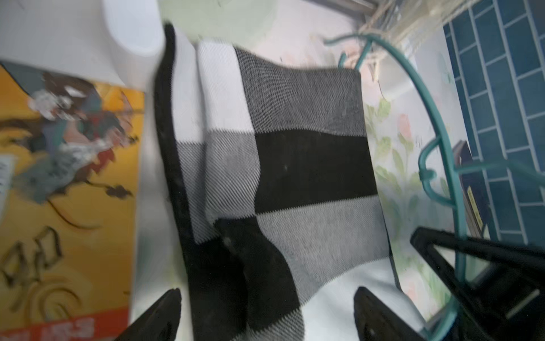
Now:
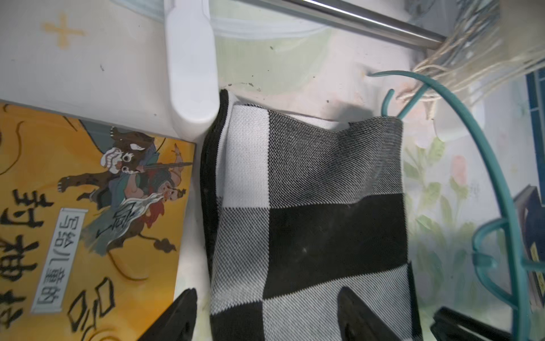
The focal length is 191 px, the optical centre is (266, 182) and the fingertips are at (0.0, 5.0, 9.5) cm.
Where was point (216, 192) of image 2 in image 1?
[173, 136]
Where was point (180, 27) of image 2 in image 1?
out of view
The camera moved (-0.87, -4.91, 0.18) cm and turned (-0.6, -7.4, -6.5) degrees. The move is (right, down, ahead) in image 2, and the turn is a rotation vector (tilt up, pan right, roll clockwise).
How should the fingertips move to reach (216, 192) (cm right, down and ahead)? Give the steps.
In image 1: (173, 136)
Lens distortion: small
Corrected for the turn = (173, 136) rotated by (0.6, 7.4, 6.5) degrees = (207, 128)
Disparity in y = 128 - 192 = -64 px
Pixels from centre = 128 - 182 = -54 px
Depth = (focal length * move down - pixels from centre * move ahead) / disparity = (191 * (-4.91) - (-54) * 0.18) / (-64) = (-937.81 - (-9.72)) / (-64) = -928.09 / (-64) = 14.5 cm
Right of the camera = (x - centre x) * depth / focal length = (216 - 266) * 14.5 / 191 = -3.8 cm
Down from the camera = (y - centre y) * depth / focal length = (192 - 182) * 14.5 / 191 = 0.8 cm
From the fingertips = (right, down, depth) - fingertips = (-3.8, 0.8, 14.5) - (0.0, 5.0, 9.5) = (-3.8, -4.2, 5.0) cm
Is that point where the fingertips would close? no
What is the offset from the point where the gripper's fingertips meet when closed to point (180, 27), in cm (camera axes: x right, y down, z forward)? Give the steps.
In image 1: out of view, so can't triangulate
Depth by eye: about 13.0 cm
Right of the camera: about -5.8 cm
Down from the camera: about -9.9 cm
From the fingertips = (right, down, depth) - fingertips = (-5.8, -9.9, 13.0) - (0.0, 5.0, 9.5) = (-5.8, -14.9, 3.5) cm
Is that point where the fingertips would close? no
